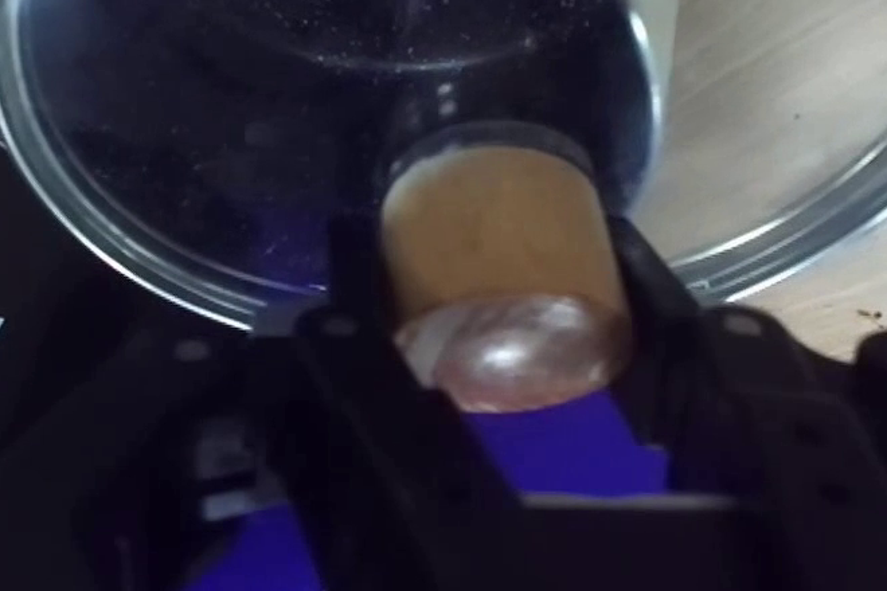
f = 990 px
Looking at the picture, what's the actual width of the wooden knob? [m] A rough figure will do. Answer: 0.03m
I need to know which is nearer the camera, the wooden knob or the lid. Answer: the wooden knob
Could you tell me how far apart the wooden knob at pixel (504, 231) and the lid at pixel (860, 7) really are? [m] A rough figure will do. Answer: 0.14m
